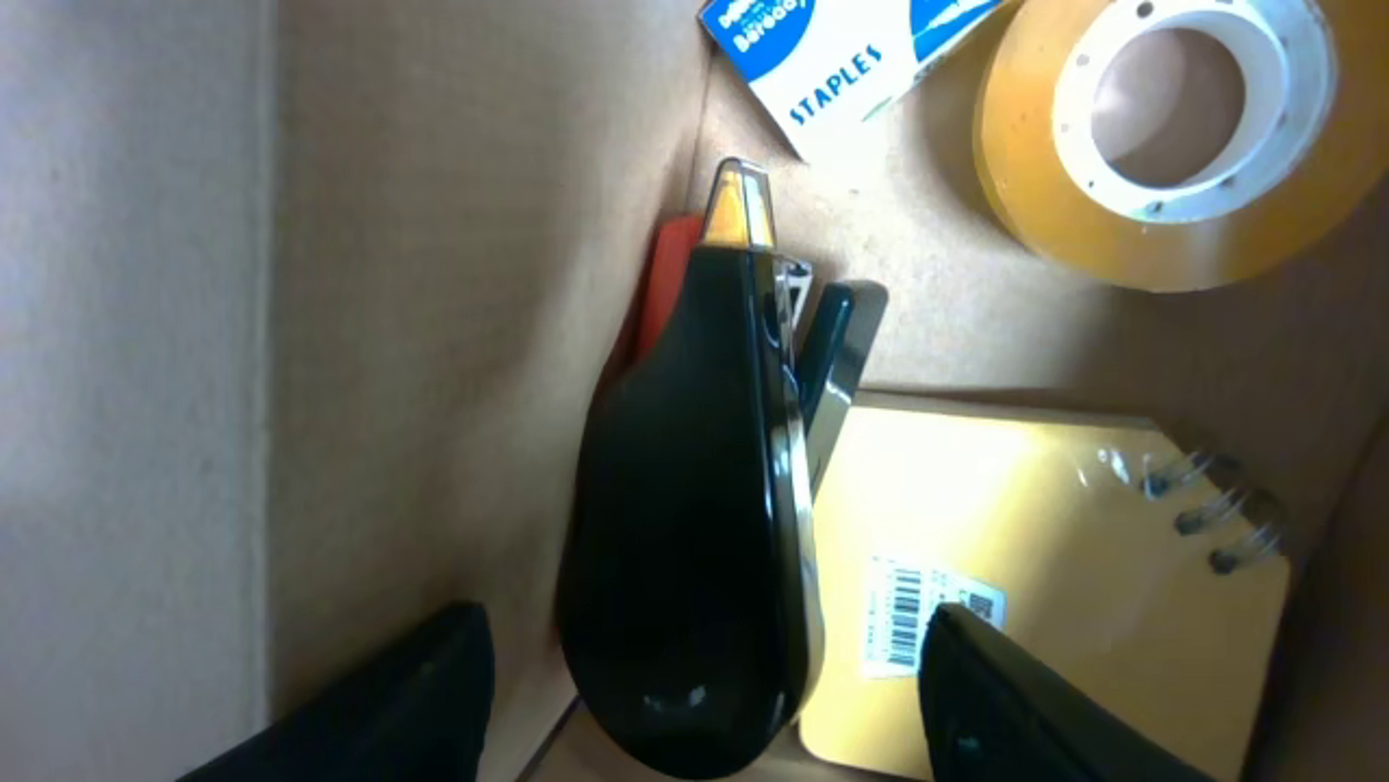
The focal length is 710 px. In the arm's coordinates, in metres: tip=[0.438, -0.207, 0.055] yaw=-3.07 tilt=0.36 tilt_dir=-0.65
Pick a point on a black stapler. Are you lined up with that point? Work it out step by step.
Black stapler: pixel (684, 522)
Spot straight below the gripper: (717, 595)
Error right in the image: about -0.006 m
Error up in the image: about 0.009 m
Image right, in the arm's axes = (cos(yaw), sin(yaw)) = (cos(-3.07), sin(-3.07)) = (-0.997, -0.072)
Image up, in the arm's axes = (-sin(yaw), cos(yaw)) = (0.072, -0.997)
Move = error right * image right + error up * image up = -0.006 * (-0.997, -0.072) + 0.009 * (0.072, -0.997) = (0.007, -0.009) m
Goal = tip + move = (0.438, -0.207) + (0.007, -0.009) = (0.445, -0.216) m
Length of the move = sqrt(0.007^2 + (-0.009)^2) = 0.011 m
Lined up (within 0.02 m)? 0.011 < 0.02, so yes
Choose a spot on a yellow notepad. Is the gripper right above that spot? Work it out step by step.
Yellow notepad: pixel (1042, 568)
Spot straight below the gripper: (717, 595)
Error right in the image: about 0.052 m
Error up in the image: about -0.005 m (as if seen from straight overhead; perspective puts the point's pixel above the landing spot)
Image right, in the arm's axes = (cos(yaw), sin(yaw)) = (cos(-3.07), sin(-3.07)) = (-0.997, -0.072)
Image up, in the arm's axes = (-sin(yaw), cos(yaw)) = (0.072, -0.997)
Move = error right * image right + error up * image up = 0.052 * (-0.997, -0.072) + (-0.005) * (0.072, -0.997) = (-0.052, 0.001) m
Goal = tip + move = (0.438, -0.207) + (-0.052, 0.001) = (0.386, -0.206) m
Length of the move = sqrt((-0.052)^2 + 0.001^2) = 0.052 m
Lined up (within 0.02 m)? 0.052 >= 0.02, so no
